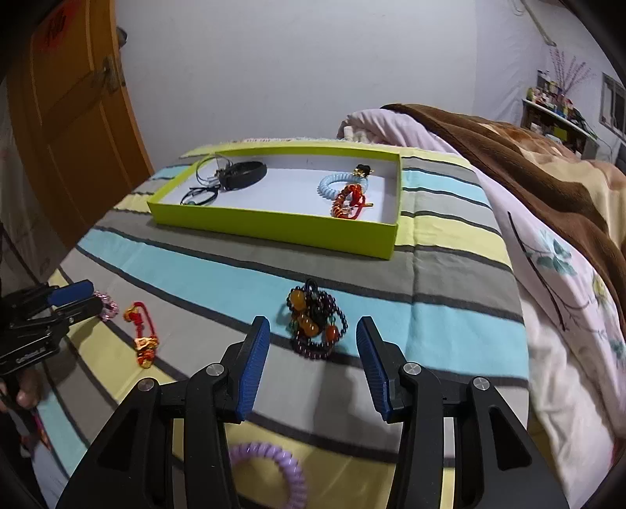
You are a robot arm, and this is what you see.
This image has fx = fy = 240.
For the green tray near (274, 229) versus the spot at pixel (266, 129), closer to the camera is the green tray near (274, 229).
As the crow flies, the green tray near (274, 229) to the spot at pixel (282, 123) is 119.3 centimetres.
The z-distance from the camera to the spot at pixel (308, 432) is 10.5 centimetres.
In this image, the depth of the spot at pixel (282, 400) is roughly 11.9 centimetres.
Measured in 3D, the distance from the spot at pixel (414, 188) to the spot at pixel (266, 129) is 115.4 centimetres.
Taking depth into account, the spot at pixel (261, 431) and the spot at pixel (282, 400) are 2.2 centimetres apart.
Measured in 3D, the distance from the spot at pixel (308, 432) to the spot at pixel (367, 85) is 144.9 centimetres.
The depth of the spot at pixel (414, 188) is 25.0 centimetres.
